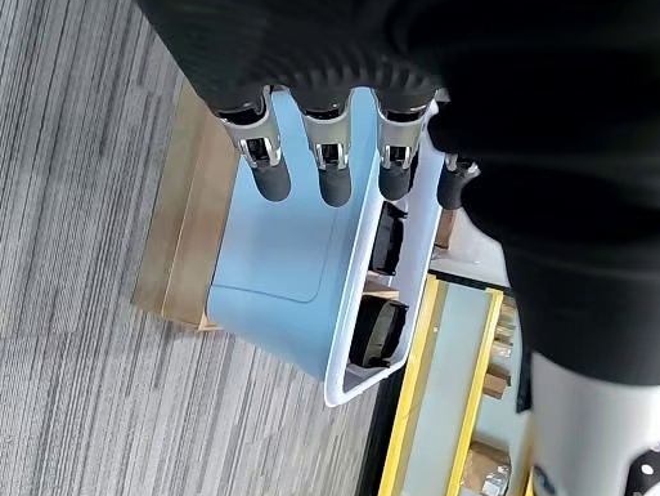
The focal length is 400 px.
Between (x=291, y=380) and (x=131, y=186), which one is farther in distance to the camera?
(x=291, y=380)

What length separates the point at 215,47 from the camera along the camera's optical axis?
8.2 cm

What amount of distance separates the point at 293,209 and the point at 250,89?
0.42 meters

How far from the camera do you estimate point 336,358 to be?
1.370 ft

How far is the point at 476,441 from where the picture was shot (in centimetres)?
162.9

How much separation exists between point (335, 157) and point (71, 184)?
0.46 meters

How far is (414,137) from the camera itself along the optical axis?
0.493 ft

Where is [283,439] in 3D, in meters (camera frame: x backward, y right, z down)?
(-1.060, -0.126, 0.524)

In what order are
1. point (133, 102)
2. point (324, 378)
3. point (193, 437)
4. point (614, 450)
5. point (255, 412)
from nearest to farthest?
point (614, 450), point (324, 378), point (133, 102), point (193, 437), point (255, 412)

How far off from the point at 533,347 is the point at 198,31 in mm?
81

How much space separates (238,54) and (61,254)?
523 millimetres

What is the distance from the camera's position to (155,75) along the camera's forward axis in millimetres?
560

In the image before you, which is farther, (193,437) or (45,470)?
(193,437)

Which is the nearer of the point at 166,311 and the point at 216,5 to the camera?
the point at 216,5

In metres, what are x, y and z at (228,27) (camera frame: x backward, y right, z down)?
(-0.075, -0.018, -0.038)

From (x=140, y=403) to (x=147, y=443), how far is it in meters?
0.08

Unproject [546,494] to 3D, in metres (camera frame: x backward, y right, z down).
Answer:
(-0.068, 0.040, 0.046)

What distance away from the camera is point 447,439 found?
1.69m

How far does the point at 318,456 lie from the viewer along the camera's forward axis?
1277mm

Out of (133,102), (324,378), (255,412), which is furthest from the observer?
(255,412)

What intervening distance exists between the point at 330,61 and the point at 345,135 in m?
0.08

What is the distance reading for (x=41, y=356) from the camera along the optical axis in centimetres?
50.3

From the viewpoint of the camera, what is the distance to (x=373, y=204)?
1.492 feet
